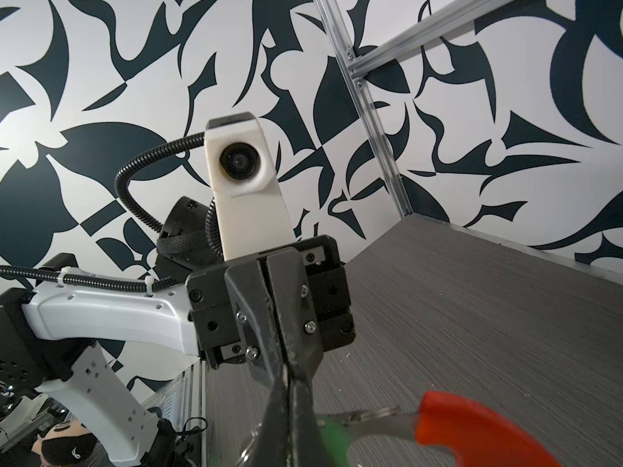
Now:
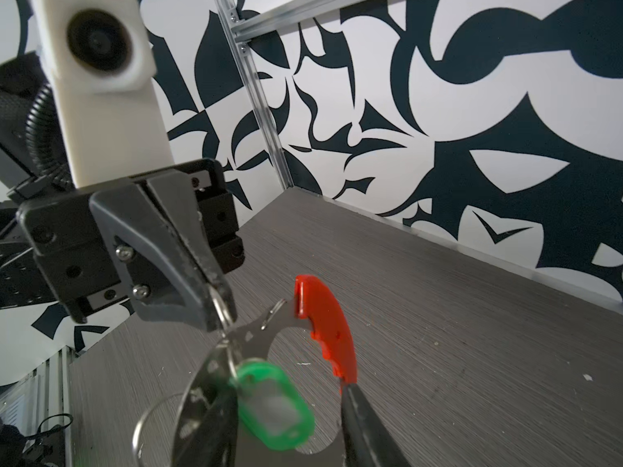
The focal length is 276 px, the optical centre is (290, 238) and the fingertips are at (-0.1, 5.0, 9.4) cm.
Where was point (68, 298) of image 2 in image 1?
[207, 346]
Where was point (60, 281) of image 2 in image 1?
[203, 332]
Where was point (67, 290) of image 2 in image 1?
[207, 340]
